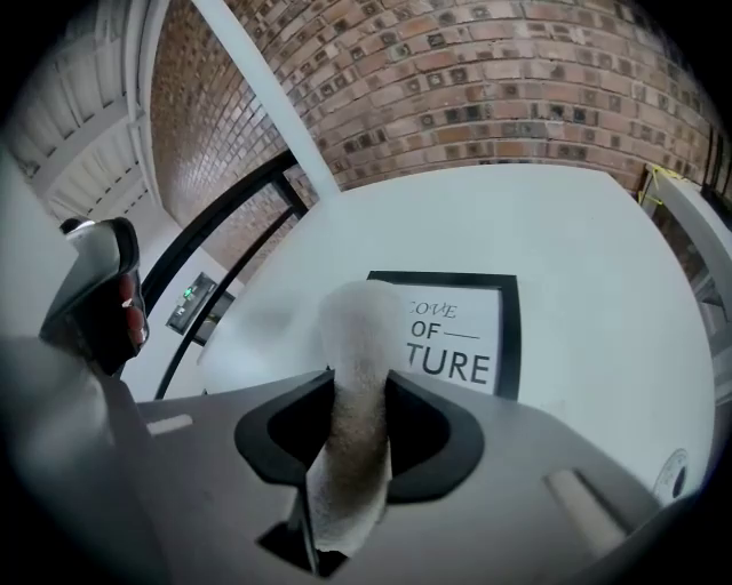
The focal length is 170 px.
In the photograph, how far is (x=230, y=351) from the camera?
9.98 inches

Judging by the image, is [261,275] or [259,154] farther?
[259,154]

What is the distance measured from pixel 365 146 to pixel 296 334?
0.71m

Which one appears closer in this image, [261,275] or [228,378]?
[228,378]

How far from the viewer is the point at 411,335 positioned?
0.497ft

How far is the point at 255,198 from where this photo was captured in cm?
110.6

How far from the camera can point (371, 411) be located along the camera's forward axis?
88 mm

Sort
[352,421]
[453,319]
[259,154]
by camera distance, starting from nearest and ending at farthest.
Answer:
1. [352,421]
2. [453,319]
3. [259,154]

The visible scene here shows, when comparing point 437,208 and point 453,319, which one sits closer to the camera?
point 453,319

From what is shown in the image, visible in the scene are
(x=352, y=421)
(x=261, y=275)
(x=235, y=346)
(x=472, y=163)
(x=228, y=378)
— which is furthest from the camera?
(x=472, y=163)

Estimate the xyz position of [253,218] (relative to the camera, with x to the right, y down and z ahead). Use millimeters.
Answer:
(-1024, -627, 1351)

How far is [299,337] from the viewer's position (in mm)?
210

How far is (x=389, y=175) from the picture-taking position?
630mm

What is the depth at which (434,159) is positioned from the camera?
505mm

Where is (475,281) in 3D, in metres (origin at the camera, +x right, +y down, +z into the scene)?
(0.107, -0.006, 0.151)

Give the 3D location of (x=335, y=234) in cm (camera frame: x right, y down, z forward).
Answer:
(-6.0, -10.6, 33.4)

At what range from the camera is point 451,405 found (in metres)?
0.06

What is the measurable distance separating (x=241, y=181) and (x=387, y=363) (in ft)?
2.53

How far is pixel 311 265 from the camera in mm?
300

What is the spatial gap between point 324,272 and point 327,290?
0.142 feet

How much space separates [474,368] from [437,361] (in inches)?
1.15

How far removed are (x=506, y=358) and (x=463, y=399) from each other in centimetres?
7.4

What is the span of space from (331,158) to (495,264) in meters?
0.80
